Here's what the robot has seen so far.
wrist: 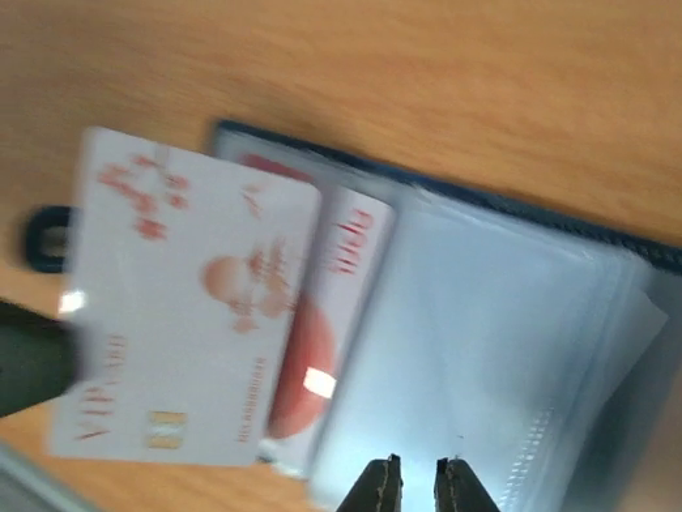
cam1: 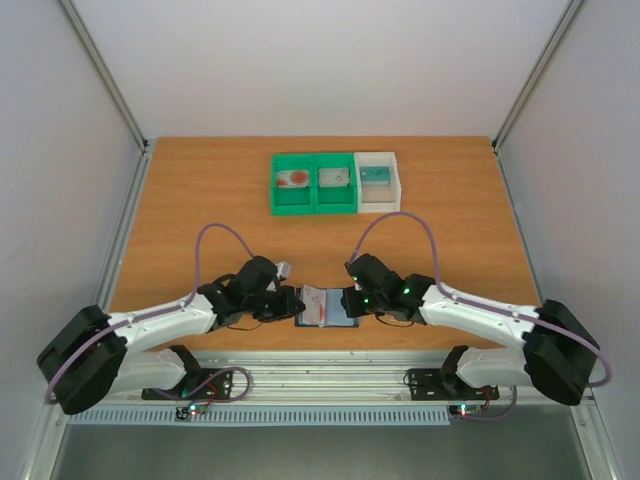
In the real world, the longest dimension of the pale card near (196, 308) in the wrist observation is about 8.6 centimeters.
